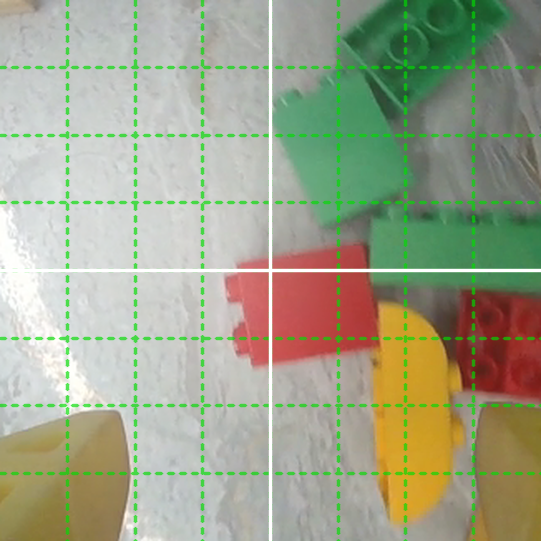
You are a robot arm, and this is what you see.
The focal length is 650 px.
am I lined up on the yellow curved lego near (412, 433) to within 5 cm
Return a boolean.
false
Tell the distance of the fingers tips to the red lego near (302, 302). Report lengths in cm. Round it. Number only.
10
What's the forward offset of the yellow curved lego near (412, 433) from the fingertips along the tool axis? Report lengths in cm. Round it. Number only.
7
